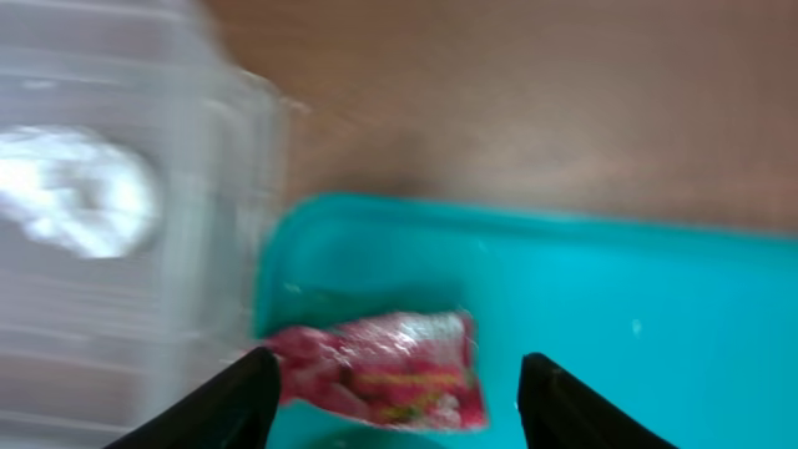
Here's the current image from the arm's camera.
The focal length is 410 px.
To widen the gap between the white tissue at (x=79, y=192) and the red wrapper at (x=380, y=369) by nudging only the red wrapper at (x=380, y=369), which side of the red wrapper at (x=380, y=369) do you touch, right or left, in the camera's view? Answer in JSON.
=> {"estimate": "left"}
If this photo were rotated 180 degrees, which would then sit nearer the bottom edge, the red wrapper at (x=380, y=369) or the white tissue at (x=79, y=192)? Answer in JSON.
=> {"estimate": "the white tissue"}
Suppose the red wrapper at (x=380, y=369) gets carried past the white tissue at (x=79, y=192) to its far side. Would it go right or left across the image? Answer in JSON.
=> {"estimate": "left"}
